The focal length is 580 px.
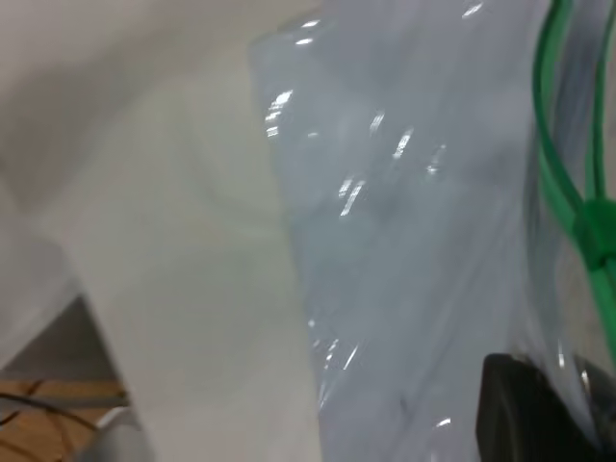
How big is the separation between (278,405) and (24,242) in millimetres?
795

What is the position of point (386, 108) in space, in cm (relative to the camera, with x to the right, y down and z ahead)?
(4.8, -7.3, 33.4)

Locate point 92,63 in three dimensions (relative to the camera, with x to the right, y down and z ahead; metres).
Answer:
(-0.163, -0.134, 0.457)

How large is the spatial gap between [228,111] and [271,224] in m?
0.09

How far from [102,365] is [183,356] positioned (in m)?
0.82

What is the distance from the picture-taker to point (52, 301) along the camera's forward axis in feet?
2.99

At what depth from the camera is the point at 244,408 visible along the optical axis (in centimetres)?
33.2

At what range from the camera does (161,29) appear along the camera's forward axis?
42.5 centimetres

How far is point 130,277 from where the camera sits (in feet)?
1.29

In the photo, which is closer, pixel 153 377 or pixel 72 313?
pixel 153 377

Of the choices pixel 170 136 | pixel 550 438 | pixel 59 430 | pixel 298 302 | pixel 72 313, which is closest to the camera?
pixel 550 438

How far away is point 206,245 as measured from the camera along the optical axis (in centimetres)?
36.7

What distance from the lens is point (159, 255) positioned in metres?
0.39

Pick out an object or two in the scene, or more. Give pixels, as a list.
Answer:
- bag [413,241]
- zipper [557,184]

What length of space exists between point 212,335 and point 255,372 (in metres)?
0.04

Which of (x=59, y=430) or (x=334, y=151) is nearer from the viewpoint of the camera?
(x=334, y=151)

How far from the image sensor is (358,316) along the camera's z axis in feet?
1.03

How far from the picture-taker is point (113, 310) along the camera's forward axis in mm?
396
